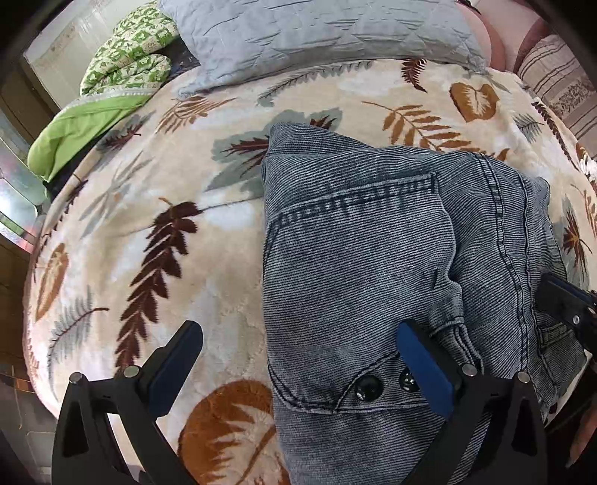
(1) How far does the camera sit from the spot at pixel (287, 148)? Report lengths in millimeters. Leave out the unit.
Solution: 123
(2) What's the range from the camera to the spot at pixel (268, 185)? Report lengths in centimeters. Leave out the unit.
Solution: 12.4
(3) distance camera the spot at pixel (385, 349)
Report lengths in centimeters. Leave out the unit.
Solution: 9.9
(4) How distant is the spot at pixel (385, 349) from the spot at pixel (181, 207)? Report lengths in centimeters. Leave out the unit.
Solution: 20.3
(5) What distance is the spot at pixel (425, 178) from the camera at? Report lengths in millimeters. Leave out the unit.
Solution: 102
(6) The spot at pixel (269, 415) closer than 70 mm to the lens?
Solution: Nope
